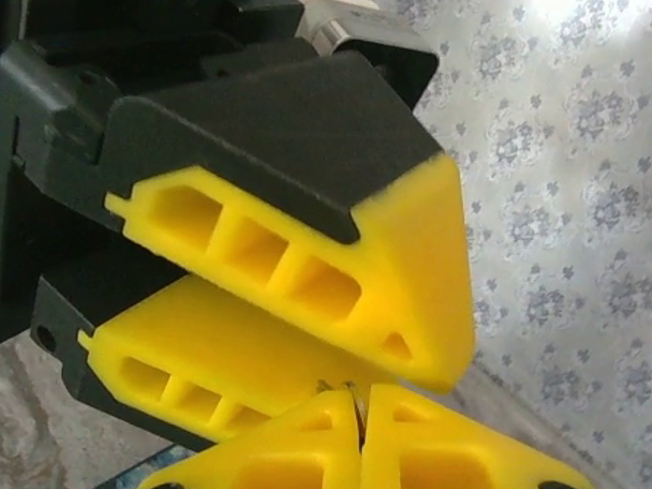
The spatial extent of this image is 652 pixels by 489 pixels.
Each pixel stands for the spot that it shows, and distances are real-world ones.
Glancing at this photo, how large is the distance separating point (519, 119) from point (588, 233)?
13.2 centimetres

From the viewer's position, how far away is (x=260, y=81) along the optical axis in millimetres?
93

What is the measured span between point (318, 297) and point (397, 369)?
0.018m

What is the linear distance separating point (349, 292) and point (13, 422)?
1.359 feet

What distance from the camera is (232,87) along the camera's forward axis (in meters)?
0.088

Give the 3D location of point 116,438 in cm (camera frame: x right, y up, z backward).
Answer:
(-15.4, -14.3, -43.9)

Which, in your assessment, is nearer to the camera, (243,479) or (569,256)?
(243,479)

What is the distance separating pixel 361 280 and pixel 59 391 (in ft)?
1.433

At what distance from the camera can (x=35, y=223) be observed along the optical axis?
108 millimetres

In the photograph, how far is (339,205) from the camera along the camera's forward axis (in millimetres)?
79

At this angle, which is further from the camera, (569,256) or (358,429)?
(569,256)

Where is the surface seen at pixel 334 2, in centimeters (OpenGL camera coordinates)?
(0.3, 7.3, -16.7)

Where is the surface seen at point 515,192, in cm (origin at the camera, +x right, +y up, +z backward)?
(19.7, 5.4, -58.4)

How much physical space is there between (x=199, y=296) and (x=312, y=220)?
0.052 metres

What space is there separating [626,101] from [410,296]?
0.504 metres

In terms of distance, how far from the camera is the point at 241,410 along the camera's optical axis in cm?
11.7

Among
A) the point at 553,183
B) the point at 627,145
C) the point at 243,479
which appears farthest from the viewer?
the point at 553,183

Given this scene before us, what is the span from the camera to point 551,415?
61.2 centimetres

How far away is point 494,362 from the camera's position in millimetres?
645

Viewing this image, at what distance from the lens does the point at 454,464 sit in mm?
74

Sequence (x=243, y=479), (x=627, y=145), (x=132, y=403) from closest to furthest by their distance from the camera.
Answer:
(x=243, y=479) < (x=132, y=403) < (x=627, y=145)

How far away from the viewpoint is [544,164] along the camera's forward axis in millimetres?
558

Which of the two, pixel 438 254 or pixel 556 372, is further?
pixel 556 372
